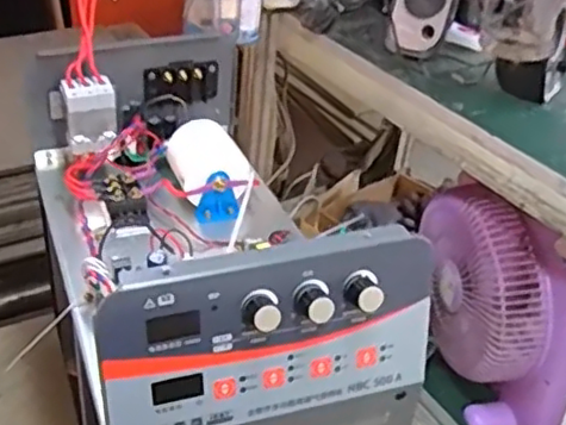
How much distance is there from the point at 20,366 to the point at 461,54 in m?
0.745

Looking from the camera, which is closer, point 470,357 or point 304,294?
point 304,294

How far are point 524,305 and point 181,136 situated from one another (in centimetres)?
45.6

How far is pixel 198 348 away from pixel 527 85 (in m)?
0.586

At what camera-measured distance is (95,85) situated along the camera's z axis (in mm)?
792

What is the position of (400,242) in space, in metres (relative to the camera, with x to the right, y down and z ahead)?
(0.084, 0.022, 0.546)

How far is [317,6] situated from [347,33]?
0.300 feet

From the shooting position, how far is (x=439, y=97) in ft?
3.032

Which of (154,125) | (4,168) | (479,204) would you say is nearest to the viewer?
(154,125)

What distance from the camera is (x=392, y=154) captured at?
4.921 ft

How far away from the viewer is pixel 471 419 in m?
1.018

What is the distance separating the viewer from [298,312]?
53.0 cm

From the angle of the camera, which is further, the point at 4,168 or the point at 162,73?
the point at 4,168

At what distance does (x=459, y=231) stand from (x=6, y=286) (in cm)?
75.4

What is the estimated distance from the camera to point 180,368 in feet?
1.655

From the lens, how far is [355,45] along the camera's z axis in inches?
41.10

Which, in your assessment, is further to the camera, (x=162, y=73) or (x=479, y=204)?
(x=479, y=204)

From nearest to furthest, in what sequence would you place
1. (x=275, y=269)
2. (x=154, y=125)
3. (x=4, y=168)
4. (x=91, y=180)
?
(x=275, y=269), (x=91, y=180), (x=154, y=125), (x=4, y=168)

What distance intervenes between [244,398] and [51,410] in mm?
497

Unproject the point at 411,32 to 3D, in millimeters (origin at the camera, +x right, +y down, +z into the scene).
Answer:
(166, -241, 1008)

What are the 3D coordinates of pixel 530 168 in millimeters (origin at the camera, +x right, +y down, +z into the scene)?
(259, -46, 817)

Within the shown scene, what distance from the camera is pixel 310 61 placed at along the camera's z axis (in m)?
1.110

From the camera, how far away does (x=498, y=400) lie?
3.397 feet
